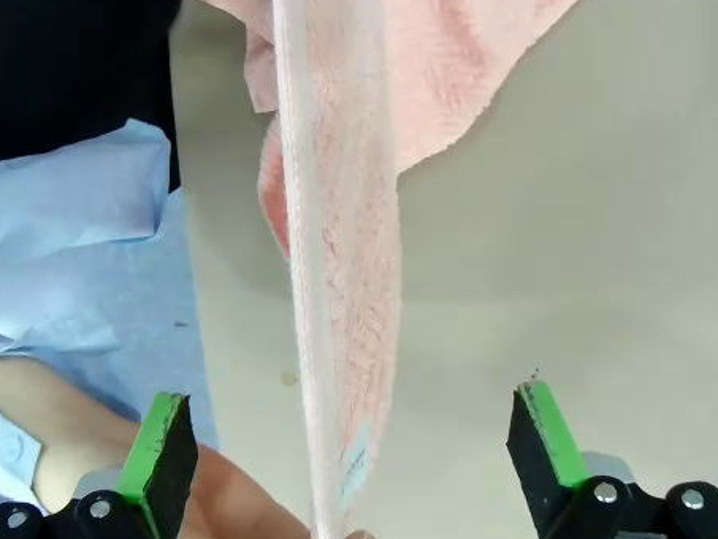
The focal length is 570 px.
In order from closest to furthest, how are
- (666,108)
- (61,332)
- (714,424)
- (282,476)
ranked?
1. (61,332)
2. (666,108)
3. (714,424)
4. (282,476)

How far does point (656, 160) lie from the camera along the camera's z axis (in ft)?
1.42

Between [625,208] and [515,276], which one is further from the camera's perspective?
[515,276]

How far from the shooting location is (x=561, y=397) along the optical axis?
1.681 feet

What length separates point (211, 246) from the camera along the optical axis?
573 millimetres

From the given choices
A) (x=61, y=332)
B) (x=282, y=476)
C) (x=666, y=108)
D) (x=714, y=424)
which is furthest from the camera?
(x=282, y=476)

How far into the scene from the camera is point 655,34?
0.40 metres

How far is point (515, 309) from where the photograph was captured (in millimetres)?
502

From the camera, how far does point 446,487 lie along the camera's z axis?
1.888 feet

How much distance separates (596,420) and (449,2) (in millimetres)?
397

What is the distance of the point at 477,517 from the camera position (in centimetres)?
57.6

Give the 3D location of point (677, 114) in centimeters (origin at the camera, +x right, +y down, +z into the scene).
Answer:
(26.5, -12.5, 41.5)

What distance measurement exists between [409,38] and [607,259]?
0.25 m

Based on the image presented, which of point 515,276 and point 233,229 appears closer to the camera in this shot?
point 515,276

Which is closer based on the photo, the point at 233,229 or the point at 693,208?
the point at 693,208

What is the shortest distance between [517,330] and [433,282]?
8.8cm

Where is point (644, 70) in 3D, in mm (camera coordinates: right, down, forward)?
(235, -161, 413)

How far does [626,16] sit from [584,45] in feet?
0.15

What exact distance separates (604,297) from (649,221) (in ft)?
0.26

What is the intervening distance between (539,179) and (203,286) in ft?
1.15

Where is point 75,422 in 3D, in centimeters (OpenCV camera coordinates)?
(-13.9, 7.7, 25.4)

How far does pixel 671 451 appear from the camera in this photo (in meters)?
0.49

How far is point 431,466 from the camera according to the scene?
57.3cm
